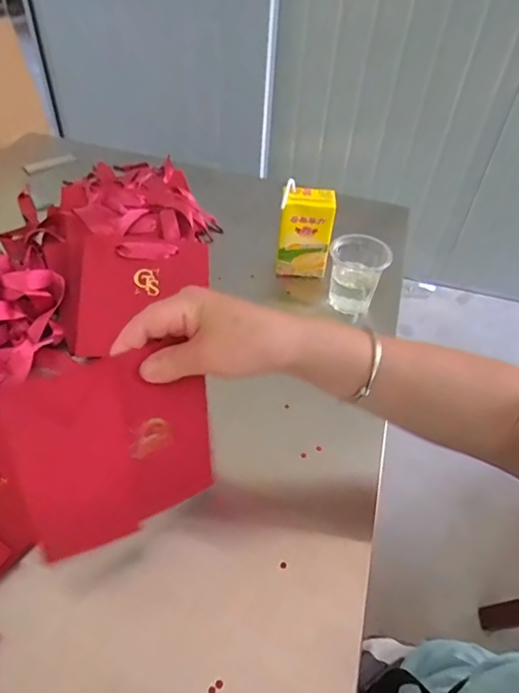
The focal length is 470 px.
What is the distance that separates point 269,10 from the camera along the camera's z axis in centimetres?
135.0

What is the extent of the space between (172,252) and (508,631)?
1.07m

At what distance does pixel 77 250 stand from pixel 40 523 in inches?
12.55

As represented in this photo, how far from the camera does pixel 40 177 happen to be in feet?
2.54

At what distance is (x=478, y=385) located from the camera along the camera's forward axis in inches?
13.56

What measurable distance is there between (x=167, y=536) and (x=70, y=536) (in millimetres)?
150

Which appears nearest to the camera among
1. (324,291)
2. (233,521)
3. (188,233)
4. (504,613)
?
(233,521)

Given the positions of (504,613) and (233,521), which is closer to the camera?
(233,521)

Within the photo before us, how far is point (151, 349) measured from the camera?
1.076 ft

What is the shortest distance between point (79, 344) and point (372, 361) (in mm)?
324

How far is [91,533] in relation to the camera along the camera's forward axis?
13.48 inches

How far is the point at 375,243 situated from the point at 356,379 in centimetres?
27.0

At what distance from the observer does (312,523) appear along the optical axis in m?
0.53

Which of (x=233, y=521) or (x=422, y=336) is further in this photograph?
(x=422, y=336)

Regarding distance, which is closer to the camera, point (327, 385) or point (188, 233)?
point (327, 385)

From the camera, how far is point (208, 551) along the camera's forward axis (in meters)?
0.48

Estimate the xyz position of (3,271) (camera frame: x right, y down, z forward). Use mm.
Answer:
(-280, -83, 520)

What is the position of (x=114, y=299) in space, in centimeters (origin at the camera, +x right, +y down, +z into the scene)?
(-16.1, -5.2, 52.8)

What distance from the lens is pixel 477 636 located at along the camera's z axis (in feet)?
3.57

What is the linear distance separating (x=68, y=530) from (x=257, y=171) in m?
1.68

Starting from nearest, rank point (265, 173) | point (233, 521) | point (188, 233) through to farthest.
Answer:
point (233, 521) < point (188, 233) < point (265, 173)

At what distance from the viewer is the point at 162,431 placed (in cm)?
35.7

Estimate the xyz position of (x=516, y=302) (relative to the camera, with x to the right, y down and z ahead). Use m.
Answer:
(1.073, -0.184, 1.970)
